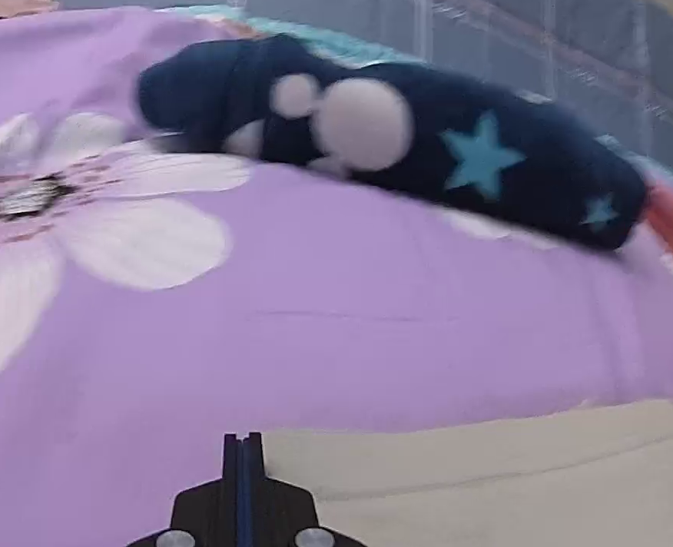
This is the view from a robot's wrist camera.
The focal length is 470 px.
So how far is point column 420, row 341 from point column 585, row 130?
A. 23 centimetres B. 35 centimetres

A. 23 centimetres

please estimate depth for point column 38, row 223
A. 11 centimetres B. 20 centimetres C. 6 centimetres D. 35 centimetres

B. 20 centimetres

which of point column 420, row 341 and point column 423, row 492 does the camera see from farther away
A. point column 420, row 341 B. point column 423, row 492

A. point column 420, row 341

